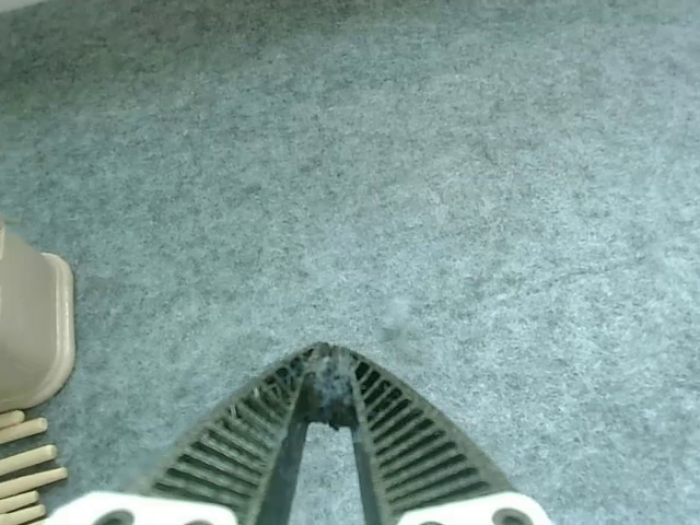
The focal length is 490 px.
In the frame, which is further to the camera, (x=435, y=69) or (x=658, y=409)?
(x=435, y=69)

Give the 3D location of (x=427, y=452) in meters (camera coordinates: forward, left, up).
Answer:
(0.089, -0.012, -0.034)

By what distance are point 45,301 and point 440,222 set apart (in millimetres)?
173

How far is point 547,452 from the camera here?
18.0 centimetres

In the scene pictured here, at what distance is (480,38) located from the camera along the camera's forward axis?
29.1 cm

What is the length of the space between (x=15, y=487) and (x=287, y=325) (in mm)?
114

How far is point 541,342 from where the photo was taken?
20.0cm

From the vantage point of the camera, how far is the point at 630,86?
0.267m

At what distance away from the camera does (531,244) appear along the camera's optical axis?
223mm

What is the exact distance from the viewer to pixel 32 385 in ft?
0.633

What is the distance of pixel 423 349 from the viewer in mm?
202

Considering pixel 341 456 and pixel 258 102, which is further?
pixel 258 102

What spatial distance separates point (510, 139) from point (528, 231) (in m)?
0.056

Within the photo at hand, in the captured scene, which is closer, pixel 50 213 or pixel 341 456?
pixel 341 456

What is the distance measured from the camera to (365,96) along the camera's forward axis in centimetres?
27.2

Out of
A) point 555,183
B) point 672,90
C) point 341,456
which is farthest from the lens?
point 672,90

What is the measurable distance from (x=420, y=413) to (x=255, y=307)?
129 mm

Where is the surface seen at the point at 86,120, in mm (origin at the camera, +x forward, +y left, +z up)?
(273, 152, 79)

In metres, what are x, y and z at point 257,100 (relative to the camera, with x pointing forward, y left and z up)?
(0.275, 0.059, 0.091)

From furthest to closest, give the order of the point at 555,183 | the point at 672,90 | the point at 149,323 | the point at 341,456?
1. the point at 672,90
2. the point at 555,183
3. the point at 149,323
4. the point at 341,456

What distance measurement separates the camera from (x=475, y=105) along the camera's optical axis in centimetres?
26.6

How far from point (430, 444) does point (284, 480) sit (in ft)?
0.094

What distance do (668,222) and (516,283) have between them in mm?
78
